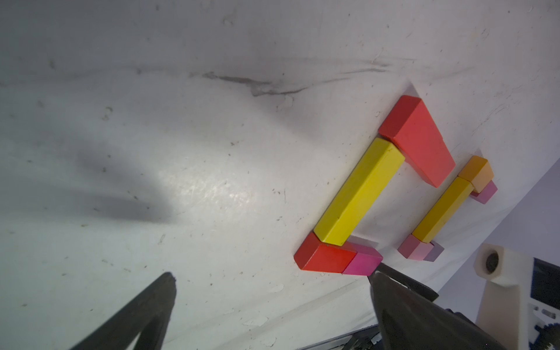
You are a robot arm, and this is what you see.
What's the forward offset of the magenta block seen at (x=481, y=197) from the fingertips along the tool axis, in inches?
7.0 in more.
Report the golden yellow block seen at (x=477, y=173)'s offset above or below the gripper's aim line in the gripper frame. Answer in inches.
Move 0.8 in down.
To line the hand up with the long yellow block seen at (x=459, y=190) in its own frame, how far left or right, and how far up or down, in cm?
Move 23.2 cm to the right and 4.2 cm down.
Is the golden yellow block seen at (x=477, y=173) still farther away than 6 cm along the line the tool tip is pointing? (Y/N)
Y
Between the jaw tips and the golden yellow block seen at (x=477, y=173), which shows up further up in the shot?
The golden yellow block seen at (x=477, y=173) is further up in the shot.
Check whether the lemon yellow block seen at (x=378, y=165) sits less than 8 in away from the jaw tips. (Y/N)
Y
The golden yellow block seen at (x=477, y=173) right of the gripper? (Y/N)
Y
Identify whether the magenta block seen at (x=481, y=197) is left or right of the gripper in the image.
Confirmed: right.
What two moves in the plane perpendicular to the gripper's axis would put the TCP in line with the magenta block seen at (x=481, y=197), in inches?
To line the gripper up with the magenta block seen at (x=481, y=197) in its own frame, it should move 11.9 in to the right and 2.9 in down.
